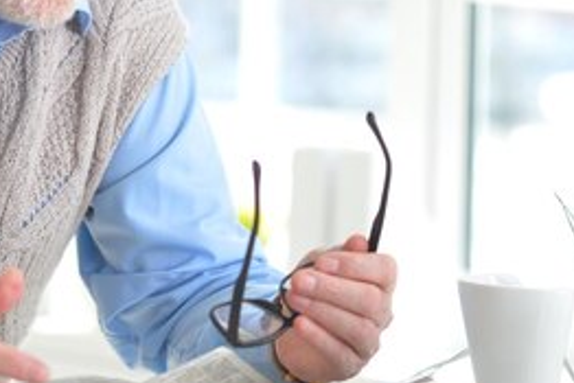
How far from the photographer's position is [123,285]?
7.10ft

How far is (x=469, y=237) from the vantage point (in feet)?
12.8

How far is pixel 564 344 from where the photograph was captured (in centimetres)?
187

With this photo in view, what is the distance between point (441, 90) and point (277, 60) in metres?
0.38

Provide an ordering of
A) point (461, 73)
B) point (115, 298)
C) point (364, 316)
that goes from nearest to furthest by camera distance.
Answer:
1. point (364, 316)
2. point (115, 298)
3. point (461, 73)

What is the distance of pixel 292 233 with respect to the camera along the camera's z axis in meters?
3.35

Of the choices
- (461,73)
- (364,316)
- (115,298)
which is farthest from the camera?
(461,73)

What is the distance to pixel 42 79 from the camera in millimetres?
2064

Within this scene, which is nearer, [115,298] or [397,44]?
[115,298]

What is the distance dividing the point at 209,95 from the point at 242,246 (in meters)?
2.02

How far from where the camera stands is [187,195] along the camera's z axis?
218 centimetres

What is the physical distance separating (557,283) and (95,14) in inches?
21.4

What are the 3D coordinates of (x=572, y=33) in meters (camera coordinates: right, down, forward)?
(0.49, -0.27, 3.80)

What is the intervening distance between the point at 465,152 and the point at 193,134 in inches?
68.1

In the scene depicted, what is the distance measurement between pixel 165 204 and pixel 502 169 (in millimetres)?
1794

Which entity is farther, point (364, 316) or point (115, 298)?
point (115, 298)

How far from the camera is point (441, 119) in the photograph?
388 centimetres

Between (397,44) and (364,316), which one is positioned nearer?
(364,316)

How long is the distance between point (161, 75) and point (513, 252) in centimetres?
181

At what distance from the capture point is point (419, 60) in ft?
12.7

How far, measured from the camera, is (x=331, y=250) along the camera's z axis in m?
1.81

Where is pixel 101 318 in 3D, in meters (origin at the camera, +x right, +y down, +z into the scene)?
(-0.19, 0.13, 2.20)

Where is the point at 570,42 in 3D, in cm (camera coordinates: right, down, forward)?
(49, -26, 381)
